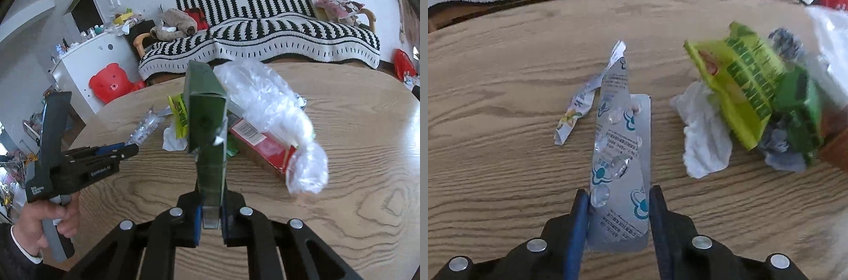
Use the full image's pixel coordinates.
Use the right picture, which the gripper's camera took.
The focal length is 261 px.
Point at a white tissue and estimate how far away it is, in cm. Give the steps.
Location: (703, 135)
Edge pixels: (692, 82), (712, 173)
Apparent span = sqrt((712 - 692)**2 + (173 - 82)**2) = 93 px
Real span ~ 6.3 cm
Distance = focal length * real span / apparent span = 261 * 6.3 / 93 = 17.7 cm
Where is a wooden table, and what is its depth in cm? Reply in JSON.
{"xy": [445, 161], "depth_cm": 17.9}
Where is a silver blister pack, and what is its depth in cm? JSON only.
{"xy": [618, 152], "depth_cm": 13.0}
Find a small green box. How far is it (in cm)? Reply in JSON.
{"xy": [799, 105], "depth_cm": 12.8}
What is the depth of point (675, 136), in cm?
19.2
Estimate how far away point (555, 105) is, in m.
0.213
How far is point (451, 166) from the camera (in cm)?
17.7
